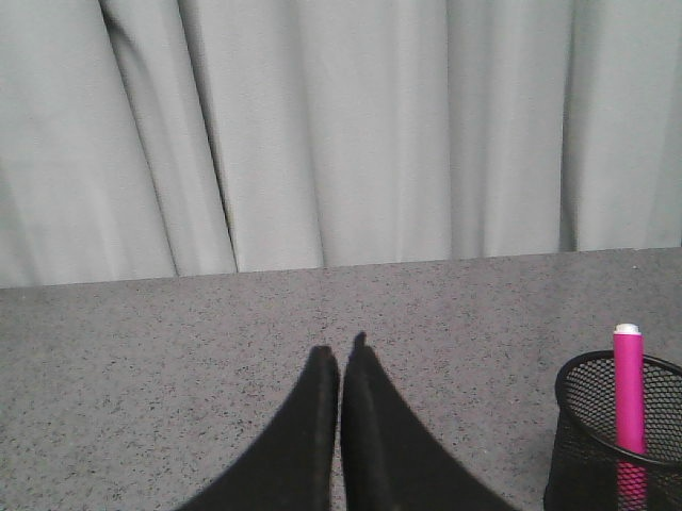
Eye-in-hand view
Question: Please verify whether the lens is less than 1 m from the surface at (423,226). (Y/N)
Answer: Y

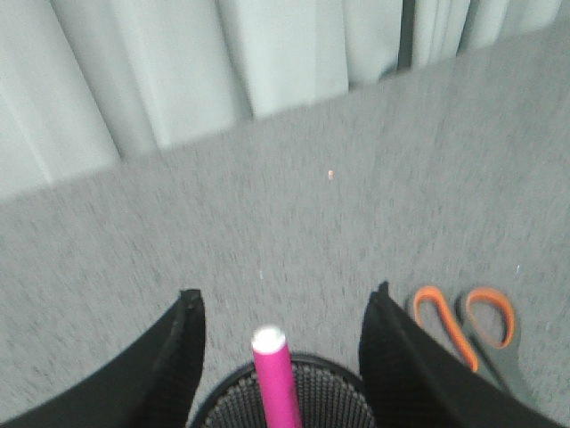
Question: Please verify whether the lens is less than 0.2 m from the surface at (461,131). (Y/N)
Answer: N

